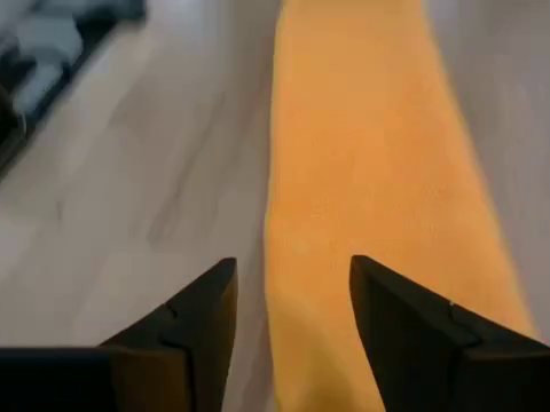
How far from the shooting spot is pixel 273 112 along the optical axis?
0.217 m

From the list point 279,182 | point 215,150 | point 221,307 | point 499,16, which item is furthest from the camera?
point 499,16

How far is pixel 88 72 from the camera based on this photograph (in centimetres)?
26.4

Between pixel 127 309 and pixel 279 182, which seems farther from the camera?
pixel 279 182

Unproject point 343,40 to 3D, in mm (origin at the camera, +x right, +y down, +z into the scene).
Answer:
(44, -107, 243)

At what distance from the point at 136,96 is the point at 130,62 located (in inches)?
1.64

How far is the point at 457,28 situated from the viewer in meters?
0.267

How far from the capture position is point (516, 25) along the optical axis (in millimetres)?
265

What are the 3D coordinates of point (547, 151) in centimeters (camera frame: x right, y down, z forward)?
(14.4, -2.9, 20.3)

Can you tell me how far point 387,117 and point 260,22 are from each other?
0.141m

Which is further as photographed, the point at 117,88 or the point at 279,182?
the point at 117,88

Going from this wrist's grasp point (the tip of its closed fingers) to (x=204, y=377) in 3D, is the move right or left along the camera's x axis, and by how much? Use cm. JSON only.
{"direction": "left", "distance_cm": 1.8}

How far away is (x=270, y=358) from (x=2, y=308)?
0.129 meters

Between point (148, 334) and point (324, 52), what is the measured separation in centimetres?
22.0

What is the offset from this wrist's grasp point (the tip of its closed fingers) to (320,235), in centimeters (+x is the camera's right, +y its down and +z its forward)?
(1.6, -0.6, 6.4)

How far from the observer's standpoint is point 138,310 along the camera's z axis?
16.4cm

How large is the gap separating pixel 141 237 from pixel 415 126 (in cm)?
15.7

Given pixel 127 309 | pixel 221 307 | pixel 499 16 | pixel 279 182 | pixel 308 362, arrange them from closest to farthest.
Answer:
pixel 221 307 → pixel 308 362 → pixel 127 309 → pixel 279 182 → pixel 499 16

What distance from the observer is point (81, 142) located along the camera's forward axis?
225 mm

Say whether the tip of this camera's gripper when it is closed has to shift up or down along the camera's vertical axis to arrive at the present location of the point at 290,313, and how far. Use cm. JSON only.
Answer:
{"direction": "down", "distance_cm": 2.5}

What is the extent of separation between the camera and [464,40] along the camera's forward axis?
0.851 feet

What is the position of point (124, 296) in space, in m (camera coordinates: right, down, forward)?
(-0.070, 0.042, 0.168)

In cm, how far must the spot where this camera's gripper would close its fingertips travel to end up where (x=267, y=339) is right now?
5.9

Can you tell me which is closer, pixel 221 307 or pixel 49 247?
pixel 221 307

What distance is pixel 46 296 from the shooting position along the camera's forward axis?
0.170 meters

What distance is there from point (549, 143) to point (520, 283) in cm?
8.9

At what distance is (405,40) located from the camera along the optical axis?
24.2 centimetres
